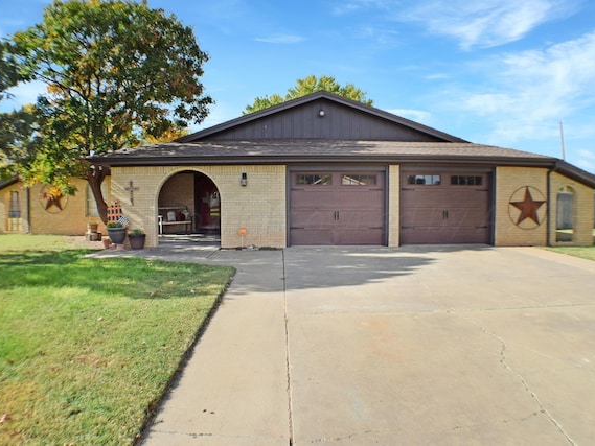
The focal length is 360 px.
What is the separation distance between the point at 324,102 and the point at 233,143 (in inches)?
153

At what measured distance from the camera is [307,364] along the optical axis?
11.7ft

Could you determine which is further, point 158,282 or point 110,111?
point 110,111

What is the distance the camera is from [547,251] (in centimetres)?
1083

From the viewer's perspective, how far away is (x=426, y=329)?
4463 millimetres

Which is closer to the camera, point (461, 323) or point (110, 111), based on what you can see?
point (461, 323)

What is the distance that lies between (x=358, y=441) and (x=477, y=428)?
2.91 feet

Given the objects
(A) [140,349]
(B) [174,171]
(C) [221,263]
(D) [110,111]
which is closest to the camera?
(A) [140,349]

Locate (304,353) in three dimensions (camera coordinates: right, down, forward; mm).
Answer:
(74, 1361, 3795)

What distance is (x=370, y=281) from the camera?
6897 mm

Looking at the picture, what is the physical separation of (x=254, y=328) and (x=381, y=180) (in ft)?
27.2

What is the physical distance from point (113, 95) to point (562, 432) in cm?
1421

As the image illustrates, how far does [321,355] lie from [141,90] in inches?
496

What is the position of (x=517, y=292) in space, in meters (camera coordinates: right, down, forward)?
(3.64, 1.16, 6.14)

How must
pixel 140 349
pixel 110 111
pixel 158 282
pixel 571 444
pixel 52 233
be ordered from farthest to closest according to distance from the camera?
1. pixel 52 233
2. pixel 110 111
3. pixel 158 282
4. pixel 140 349
5. pixel 571 444

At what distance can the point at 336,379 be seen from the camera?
3.28 meters

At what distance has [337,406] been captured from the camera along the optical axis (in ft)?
9.42

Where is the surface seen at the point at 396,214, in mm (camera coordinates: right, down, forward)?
(3122, -265, 11560)

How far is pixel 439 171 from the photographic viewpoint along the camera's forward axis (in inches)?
466

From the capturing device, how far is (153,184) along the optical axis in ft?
36.6

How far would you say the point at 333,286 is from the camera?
6.50 meters

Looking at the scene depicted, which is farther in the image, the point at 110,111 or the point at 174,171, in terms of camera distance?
the point at 110,111

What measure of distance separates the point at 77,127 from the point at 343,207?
9630 millimetres
